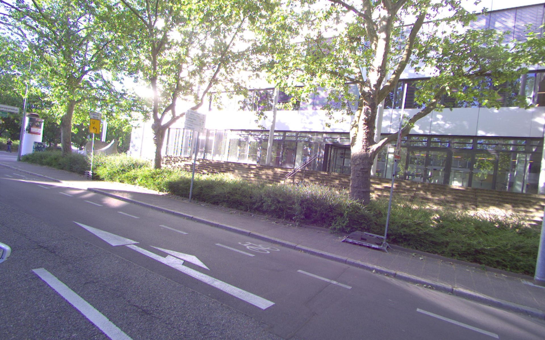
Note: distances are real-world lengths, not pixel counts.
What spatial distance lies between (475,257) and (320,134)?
685 inches

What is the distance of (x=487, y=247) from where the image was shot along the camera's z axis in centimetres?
652

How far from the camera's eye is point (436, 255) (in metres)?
6.90

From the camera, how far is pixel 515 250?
21.3ft

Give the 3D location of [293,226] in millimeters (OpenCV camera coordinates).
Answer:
(626, 1486, 8868)

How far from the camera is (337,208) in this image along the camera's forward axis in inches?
339

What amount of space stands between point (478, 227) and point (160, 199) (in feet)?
35.3

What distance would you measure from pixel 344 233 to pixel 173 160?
65.1 feet

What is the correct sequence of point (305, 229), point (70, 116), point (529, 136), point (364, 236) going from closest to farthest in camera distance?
point (364, 236)
point (305, 229)
point (529, 136)
point (70, 116)

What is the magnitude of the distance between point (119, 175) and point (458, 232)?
14689mm

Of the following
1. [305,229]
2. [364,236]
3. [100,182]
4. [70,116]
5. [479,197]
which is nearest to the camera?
[364,236]

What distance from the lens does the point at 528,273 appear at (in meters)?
6.12

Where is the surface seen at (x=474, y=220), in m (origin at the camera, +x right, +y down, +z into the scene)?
(5.78, 1.19, 8.07)

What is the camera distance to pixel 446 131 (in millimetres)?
18035

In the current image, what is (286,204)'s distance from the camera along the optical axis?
31.1 ft

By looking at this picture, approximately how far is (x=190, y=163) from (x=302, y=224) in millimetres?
16437

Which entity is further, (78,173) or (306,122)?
(306,122)

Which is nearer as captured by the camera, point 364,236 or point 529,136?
point 364,236

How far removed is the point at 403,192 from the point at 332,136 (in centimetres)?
1383

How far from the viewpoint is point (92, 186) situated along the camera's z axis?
41.3 ft

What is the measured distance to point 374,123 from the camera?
8685mm

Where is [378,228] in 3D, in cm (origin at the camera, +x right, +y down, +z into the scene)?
(288, 136, 773)

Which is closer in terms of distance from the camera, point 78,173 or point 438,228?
point 438,228
